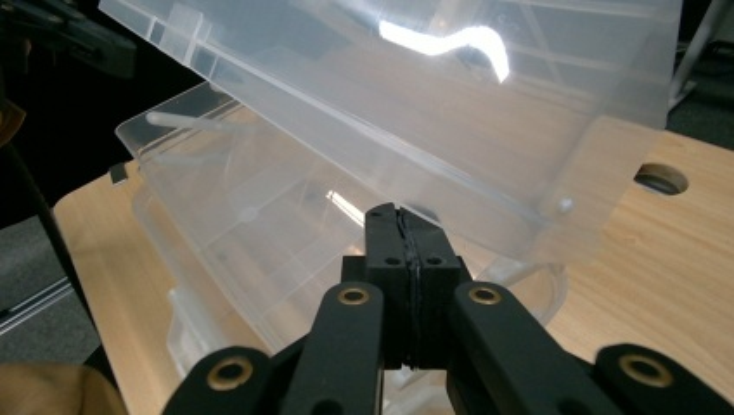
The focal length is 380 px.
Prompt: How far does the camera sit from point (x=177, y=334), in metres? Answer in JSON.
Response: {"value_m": 0.277}

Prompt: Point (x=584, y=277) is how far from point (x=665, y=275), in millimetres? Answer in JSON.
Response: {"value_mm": 65}

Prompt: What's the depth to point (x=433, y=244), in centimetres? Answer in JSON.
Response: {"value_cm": 8.8}

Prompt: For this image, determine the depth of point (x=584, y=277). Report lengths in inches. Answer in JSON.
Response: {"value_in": 12.9}

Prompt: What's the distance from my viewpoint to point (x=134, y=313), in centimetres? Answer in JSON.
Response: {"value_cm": 37.1}

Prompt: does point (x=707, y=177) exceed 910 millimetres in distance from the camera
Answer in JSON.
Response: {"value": false}

